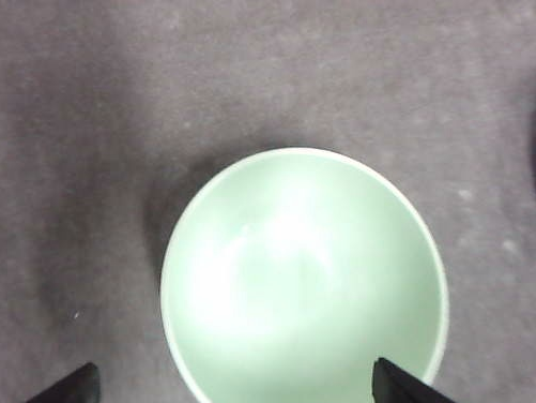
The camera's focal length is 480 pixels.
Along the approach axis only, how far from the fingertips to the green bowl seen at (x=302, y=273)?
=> 5.8 in
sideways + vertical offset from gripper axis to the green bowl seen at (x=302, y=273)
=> 1.4 in right, 1.3 in down
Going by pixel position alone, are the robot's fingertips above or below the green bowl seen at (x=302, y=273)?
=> below
